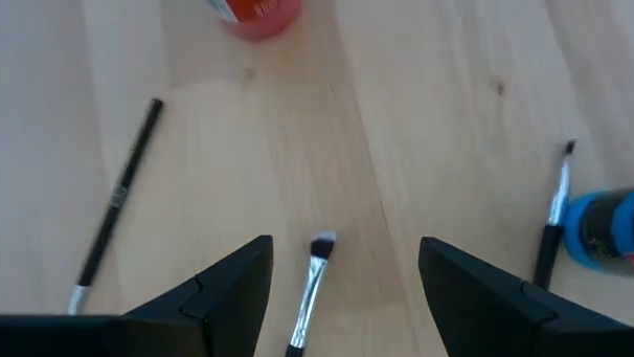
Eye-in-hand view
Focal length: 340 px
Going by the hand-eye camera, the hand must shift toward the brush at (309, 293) down.
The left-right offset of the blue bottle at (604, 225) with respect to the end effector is four inches to the right.
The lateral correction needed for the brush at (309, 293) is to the left.
